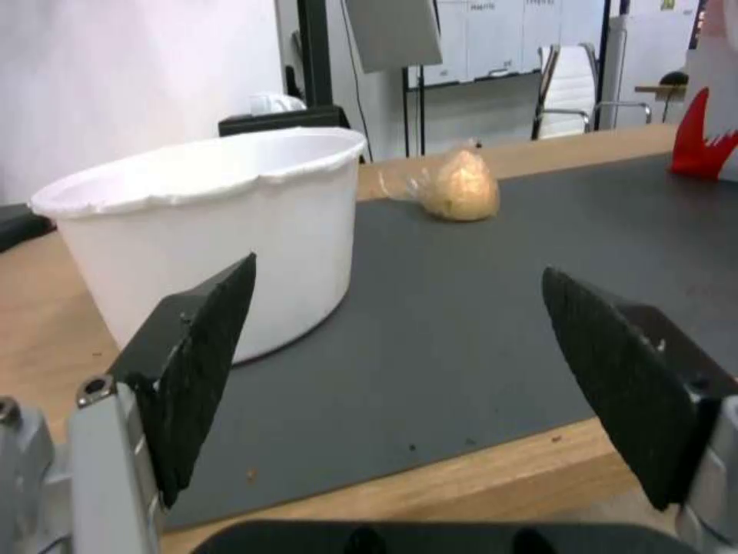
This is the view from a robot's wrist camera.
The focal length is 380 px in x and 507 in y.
Query: Which one's further back, the bowl located at (207, 230) or the spot at pixel (433, 30)? Tell me briefly.
Result: That would be the spot at pixel (433, 30).
Query: Can you tell how far the spot at pixel (280, 412) is from the camera in centimeters? Tell me briefly.
Result: I'd say 21.3 cm.
Query: Relative to the camera, is the spot at pixel (460, 105) farther off than the spot at pixel (204, 340)?
Result: yes
Query: Looking at this photo, what's the depth of the spot at pixel (669, 140) in centimeters? Tell me briefly.
Result: It's 72.1 cm away.
Query: how far away is the spot at pixel (669, 140) from the bowl located at (207, 230)
Report lengths in centimeters. Tell me briefly.
Result: Straight line: 87.1 cm.
